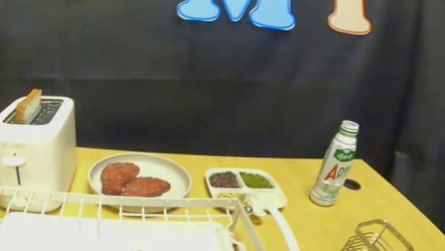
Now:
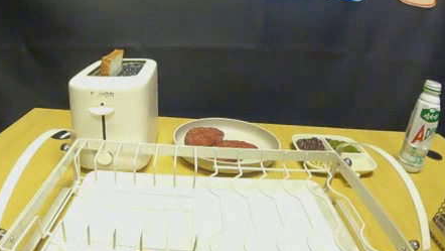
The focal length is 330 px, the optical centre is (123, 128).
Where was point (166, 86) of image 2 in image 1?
[86, 118]
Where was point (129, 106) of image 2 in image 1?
[41, 156]
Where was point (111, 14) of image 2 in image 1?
[36, 43]
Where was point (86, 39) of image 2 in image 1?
[10, 69]
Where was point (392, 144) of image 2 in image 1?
[307, 176]
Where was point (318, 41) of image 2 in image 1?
[241, 71]
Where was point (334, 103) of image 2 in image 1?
[255, 130]
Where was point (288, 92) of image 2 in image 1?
[208, 120]
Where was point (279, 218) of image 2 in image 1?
out of view
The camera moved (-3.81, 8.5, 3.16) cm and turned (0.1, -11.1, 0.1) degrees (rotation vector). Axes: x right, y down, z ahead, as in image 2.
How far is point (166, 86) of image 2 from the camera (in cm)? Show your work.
Same point in image 1: (86, 118)
Lens distortion: too large to triangulate
Depth ≈ 82.2 cm
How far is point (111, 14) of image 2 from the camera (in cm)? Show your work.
Same point in image 1: (36, 43)
Lens distortion: too large to triangulate
Depth ≈ 77.7 cm
